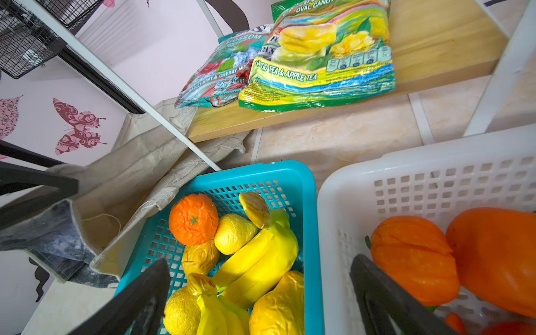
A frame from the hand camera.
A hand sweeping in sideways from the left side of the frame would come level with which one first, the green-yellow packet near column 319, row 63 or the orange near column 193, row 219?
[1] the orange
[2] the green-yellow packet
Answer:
1
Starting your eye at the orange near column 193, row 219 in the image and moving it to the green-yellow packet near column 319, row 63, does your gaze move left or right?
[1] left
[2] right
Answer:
2
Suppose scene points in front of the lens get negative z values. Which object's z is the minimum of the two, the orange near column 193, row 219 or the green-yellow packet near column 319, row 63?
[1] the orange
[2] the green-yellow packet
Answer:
1
